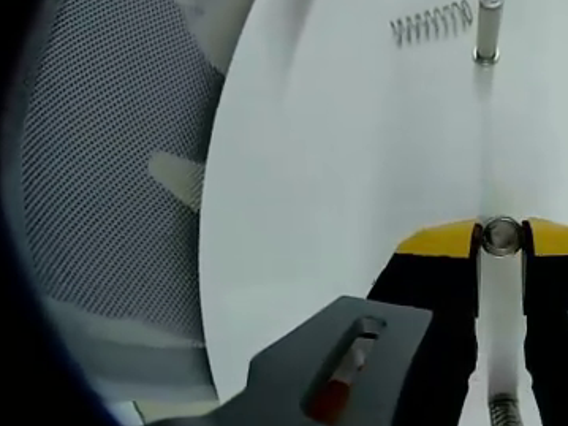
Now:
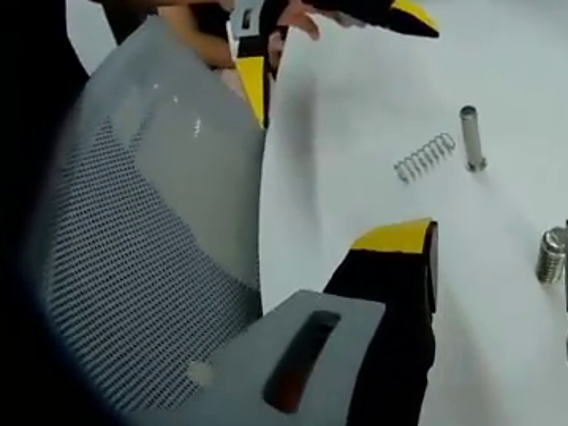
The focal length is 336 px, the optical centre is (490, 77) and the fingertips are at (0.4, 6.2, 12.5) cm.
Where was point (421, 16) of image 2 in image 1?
out of view
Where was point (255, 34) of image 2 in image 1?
out of view
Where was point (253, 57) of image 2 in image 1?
out of view
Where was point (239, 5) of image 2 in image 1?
out of view
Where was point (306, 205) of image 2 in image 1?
[291, 34]
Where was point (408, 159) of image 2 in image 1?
[411, 19]
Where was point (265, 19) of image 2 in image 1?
out of view
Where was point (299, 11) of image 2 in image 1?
out of view
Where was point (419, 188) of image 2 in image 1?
[411, 58]
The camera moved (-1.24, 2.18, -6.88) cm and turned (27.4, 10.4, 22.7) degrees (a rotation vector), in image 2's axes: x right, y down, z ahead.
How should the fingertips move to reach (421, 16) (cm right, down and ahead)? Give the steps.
Match in image 1: out of view, so can't triangulate
Estimated depth ≈ 27.0 cm
Right of the camera ≈ -5.7 cm
Down from the camera ≈ -5.0 cm
From the fingertips = (right, down, depth) - fingertips = (-5.7, -5.0, 27.0) - (0.4, 6.2, 12.5) = (-6.1, -11.2, 14.5) cm
Between the fingers? no
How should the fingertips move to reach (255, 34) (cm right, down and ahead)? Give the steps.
Match in image 1: out of view, so can't triangulate
Estimated depth ≈ 18.3 cm
Right of the camera ≈ -15.7 cm
Down from the camera ≈ -2.9 cm
From the fingertips = (right, down, depth) - fingertips = (-15.7, -2.9, 18.3) - (0.4, 6.2, 12.5) = (-16.1, -9.1, 5.8) cm
Between the fingers? no
